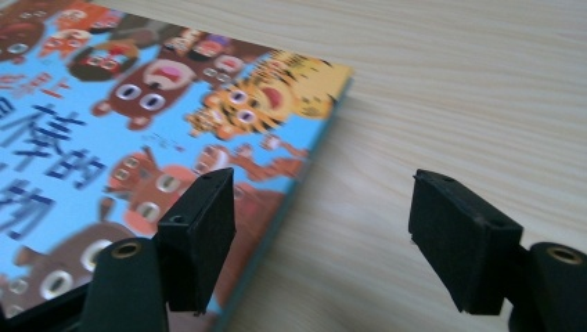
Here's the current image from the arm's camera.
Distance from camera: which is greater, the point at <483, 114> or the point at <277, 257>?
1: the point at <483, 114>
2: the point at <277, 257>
1: the point at <483, 114>
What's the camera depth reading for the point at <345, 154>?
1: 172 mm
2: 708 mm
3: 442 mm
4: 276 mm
1: 172 mm
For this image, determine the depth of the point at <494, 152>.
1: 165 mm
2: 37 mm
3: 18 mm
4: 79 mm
1: 165 mm
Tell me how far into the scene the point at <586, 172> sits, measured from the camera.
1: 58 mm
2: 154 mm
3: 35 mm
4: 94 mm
2: 154 mm
